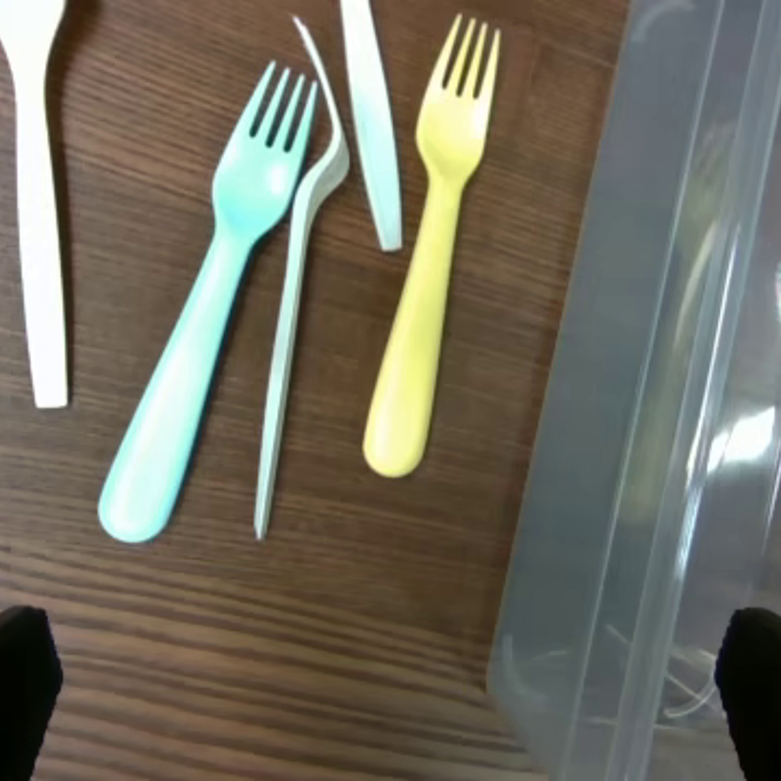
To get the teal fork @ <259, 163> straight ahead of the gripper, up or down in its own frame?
Move the gripper up.
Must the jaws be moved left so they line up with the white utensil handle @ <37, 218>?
yes
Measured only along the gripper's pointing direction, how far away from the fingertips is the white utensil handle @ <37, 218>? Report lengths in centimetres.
Still 15 centimetres.
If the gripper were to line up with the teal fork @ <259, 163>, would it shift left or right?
Hmm, left.
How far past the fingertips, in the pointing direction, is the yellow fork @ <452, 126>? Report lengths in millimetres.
Around 194 millimetres to go.
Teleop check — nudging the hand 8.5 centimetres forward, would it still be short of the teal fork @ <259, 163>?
yes
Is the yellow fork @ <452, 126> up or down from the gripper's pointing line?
Go up.
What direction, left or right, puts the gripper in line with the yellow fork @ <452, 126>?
Right.
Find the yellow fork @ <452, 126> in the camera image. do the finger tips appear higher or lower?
The finger tips are lower in the camera image.
